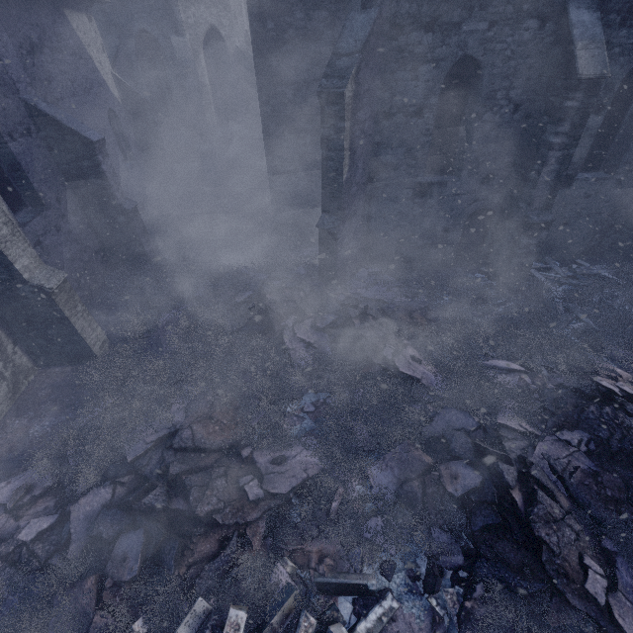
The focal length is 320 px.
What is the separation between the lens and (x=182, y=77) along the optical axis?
43.6ft

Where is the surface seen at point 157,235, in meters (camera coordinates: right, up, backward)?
(-6.50, 3.30, -12.95)

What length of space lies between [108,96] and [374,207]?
11.4m

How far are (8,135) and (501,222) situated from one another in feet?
41.2

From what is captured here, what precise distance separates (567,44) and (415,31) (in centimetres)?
305

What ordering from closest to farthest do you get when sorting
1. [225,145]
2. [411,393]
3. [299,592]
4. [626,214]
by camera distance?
1. [299,592]
2. [411,393]
3. [626,214]
4. [225,145]

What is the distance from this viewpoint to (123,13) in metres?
12.0

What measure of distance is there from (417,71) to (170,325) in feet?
28.0

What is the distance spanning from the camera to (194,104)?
1300 centimetres

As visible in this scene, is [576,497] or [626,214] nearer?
[576,497]

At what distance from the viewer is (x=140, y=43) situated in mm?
12766

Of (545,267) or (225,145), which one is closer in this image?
(545,267)

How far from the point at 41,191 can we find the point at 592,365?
530 inches

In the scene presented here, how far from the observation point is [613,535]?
4.36 metres

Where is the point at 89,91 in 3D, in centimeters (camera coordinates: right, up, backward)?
(-786, 779, -1095)

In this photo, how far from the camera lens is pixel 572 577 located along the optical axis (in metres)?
3.87

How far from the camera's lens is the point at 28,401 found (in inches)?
271

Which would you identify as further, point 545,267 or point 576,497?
point 545,267

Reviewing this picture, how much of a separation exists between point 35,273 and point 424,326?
335 inches

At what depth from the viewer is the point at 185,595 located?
4004 millimetres

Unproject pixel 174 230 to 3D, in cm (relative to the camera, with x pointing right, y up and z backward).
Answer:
(-564, 340, -1257)

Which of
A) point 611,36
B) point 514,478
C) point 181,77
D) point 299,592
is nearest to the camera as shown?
point 299,592

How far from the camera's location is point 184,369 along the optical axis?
7.12m
